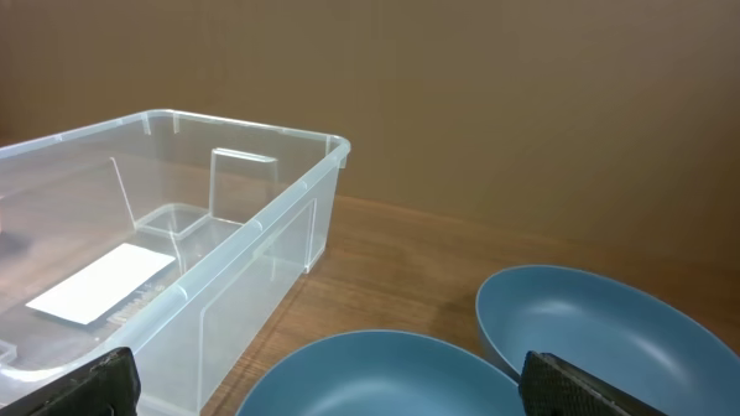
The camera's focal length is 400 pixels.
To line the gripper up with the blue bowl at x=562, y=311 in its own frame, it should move 8.8 in to the right and 7.1 in down.
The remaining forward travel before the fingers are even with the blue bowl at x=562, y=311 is 10.3 in.
